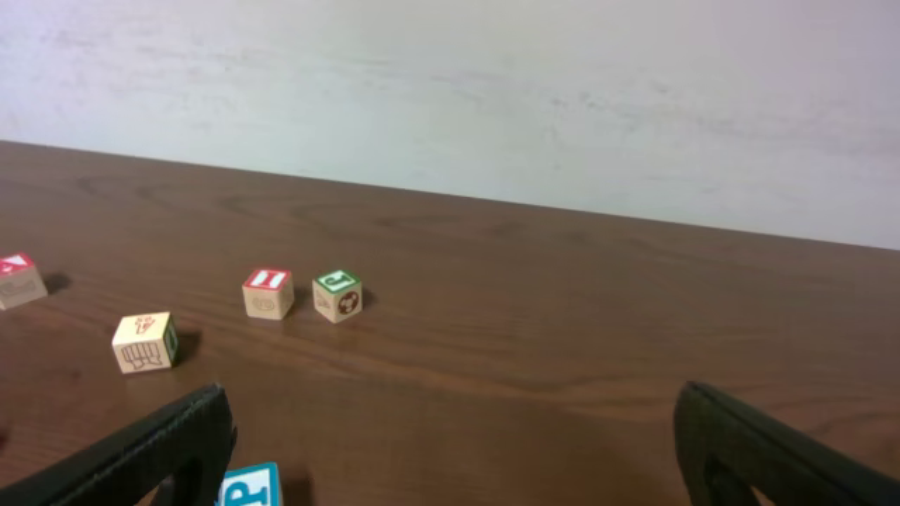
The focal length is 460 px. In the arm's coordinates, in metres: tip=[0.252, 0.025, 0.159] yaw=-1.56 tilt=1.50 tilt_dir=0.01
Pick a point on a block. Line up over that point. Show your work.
Block: pixel (267, 286)
Spot straight below the gripper: below the image
Error right in the image ≈ -0.137 m
Error up in the image ≈ 0.238 m
Image right, in the arm's axes = (cos(yaw), sin(yaw)) = (cos(-1.56), sin(-1.56)) = (0.011, -1.000)
Image up, in the arm's axes = (-sin(yaw), cos(yaw)) = (1.000, 0.011)
Move = error right · image right + error up · image up = -0.137 · (0.011, -1.000) + 0.238 · (1.000, 0.011) = (0.236, 0.140) m
Goal = tip + move = (0.252, 0.025) + (0.236, 0.140) = (0.488, 0.165) m
Distance to move = √(0.236² + 0.140²) = 0.274 m
Lined up already (within 0.02 m)? 0.274 ≥ 0.02, so no
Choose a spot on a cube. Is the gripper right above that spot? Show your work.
Cube: pixel (339, 286)
Spot straight below the gripper: below the image
Error right in the image ≈ -0.082 m
Error up in the image ≈ 0.246 m
Image right, in the arm's axes = (cos(yaw), sin(yaw)) = (cos(-1.56), sin(-1.56)) = (0.011, -1.000)
Image up, in the arm's axes = (-sin(yaw), cos(yaw)) = (1.000, 0.011)
Move = error right · image right + error up · image up = -0.082 · (0.011, -1.000) + 0.246 · (1.000, 0.011) = (0.245, 0.085) m
Goal = tip + move = (0.252, 0.025) + (0.245, 0.085) = (0.497, 0.110) m
Distance to move = √(0.245² + 0.085²) = 0.259 m
Lined up (within 0.02 m)? 0.259 ≥ 0.02, so no
